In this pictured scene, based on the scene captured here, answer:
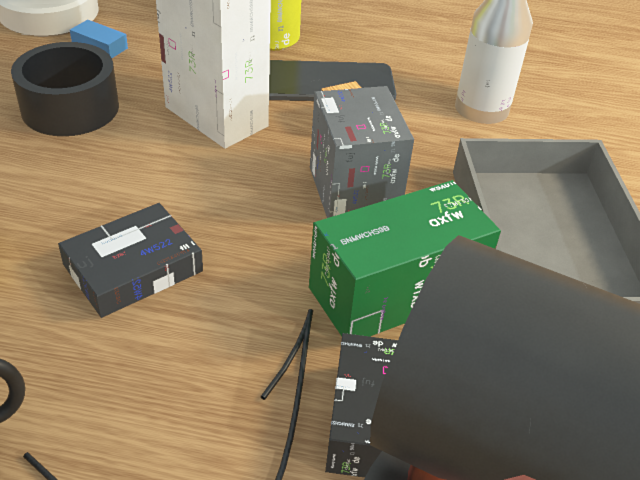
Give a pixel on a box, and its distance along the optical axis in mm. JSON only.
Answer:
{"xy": [130, 258], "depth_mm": 617}

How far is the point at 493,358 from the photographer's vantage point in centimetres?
24.3

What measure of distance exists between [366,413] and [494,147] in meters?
0.331

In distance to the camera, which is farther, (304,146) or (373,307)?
(304,146)

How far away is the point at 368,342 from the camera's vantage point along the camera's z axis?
21.73 inches

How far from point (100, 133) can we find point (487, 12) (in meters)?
0.392

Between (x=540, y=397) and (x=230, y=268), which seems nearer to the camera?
(x=540, y=397)

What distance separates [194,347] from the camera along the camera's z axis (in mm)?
590

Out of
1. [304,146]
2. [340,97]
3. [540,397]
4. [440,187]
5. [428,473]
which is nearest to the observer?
[540,397]

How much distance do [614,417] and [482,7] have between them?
60.5 centimetres

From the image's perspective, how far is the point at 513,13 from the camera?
74.8cm

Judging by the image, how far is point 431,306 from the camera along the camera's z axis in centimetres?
25.3

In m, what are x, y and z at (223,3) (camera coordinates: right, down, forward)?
(-0.081, -0.199, 0.665)

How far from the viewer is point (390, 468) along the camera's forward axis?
30.1 cm

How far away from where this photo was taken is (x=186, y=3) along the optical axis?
0.698 meters

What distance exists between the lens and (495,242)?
604mm

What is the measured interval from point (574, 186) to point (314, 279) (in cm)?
29.0

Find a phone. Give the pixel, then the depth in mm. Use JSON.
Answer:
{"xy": [323, 74], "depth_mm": 860}

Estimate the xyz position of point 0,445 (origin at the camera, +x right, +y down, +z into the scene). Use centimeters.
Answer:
(-21.1, 13.6, 52.2)
